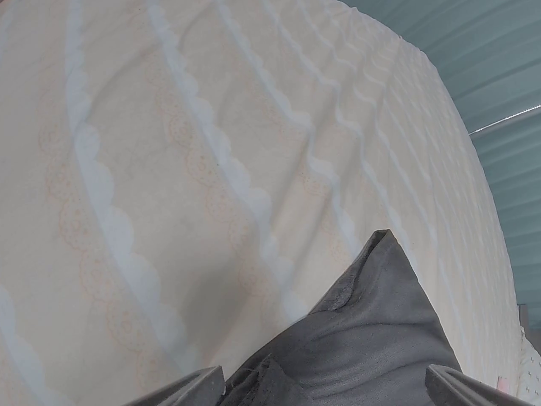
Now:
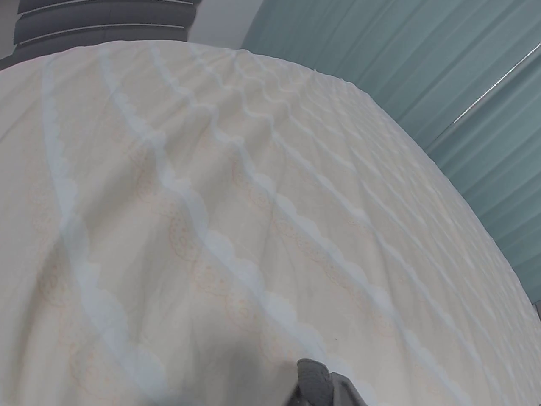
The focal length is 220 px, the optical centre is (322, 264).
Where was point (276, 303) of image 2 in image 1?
[392, 214]
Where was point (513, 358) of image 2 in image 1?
[491, 324]
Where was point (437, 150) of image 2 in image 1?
[480, 138]
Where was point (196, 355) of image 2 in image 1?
[364, 226]
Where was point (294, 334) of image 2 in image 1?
[398, 233]
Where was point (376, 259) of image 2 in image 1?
[432, 210]
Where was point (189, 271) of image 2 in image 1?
[360, 182]
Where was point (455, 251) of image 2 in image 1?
[474, 228]
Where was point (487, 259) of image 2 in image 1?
[493, 245]
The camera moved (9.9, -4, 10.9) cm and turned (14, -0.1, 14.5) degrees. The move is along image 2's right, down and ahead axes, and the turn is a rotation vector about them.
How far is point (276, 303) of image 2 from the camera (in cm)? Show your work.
Match in image 1: (392, 214)
Lens distortion: small
Corrected for the turn = (392, 214) rotated by (-14, 0.1, -14.5) degrees = (382, 253)
Parallax in x = 382 − 276 = 106 px
Pixels from centre = 382 − 322 = 60 px
Depth = (focal length × move right − pixels from centre × move ahead) / parallax = (220 × 9.9 − 60 × 10.9) / 106 = (2178 − 654) / 106 = 1524 / 106 = 14.4 cm
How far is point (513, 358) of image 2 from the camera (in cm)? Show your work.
Match in image 1: (491, 324)
Lens distortion: too large to triangulate
Depth by eye ≈ 35.8 cm
